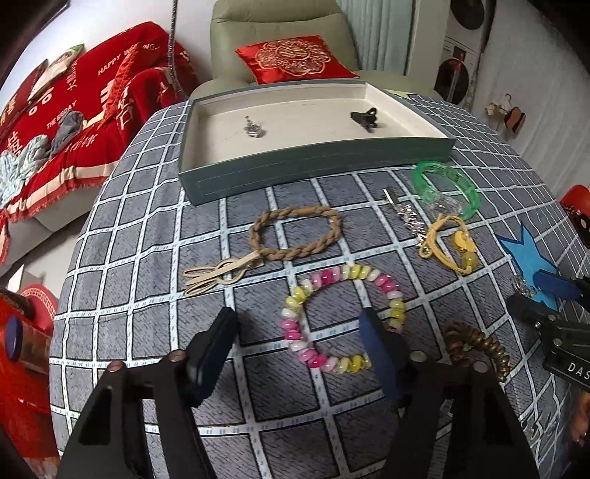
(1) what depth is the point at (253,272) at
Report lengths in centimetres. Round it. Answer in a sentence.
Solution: I'd say 14 cm.
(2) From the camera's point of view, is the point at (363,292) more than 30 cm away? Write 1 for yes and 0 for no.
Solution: 0
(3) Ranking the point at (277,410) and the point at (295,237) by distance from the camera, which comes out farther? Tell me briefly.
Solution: the point at (295,237)
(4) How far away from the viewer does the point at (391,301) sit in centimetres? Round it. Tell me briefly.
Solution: Around 13 cm.
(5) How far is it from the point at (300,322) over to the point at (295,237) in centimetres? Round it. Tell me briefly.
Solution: Around 6 cm, point to point.
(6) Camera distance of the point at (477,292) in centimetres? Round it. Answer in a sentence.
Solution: The depth is 13 cm.
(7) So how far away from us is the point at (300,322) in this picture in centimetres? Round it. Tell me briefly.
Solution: Depth: 12 cm.
